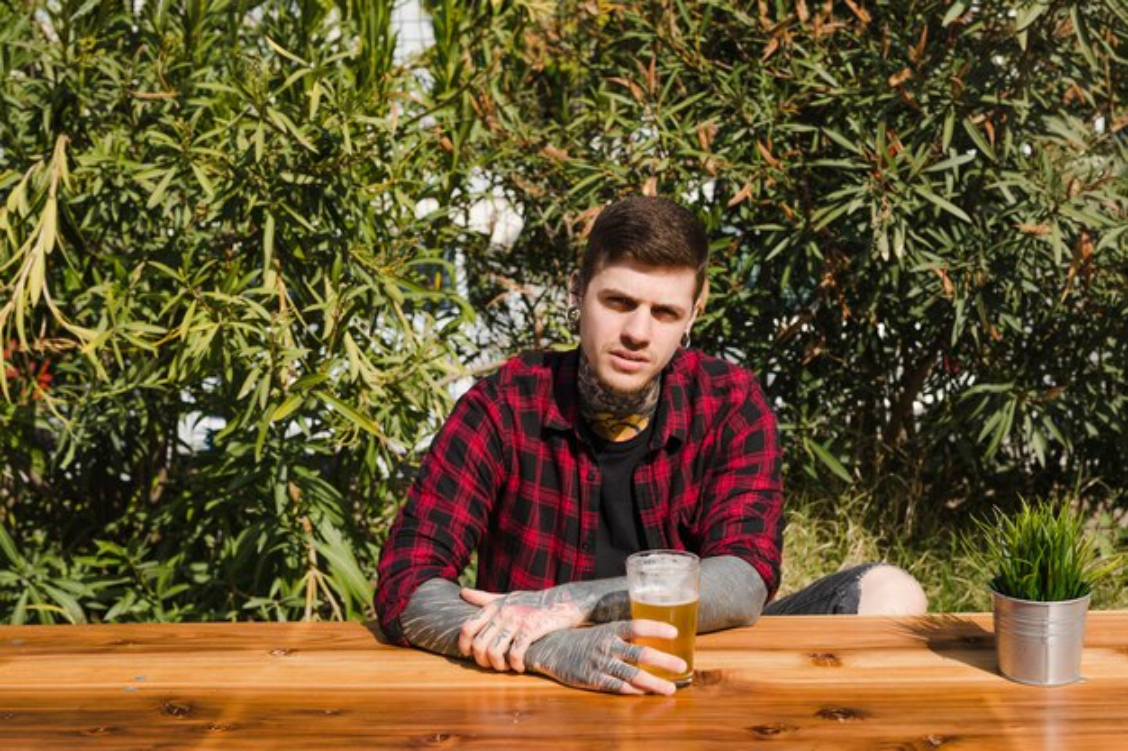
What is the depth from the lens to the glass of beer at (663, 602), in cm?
160.3
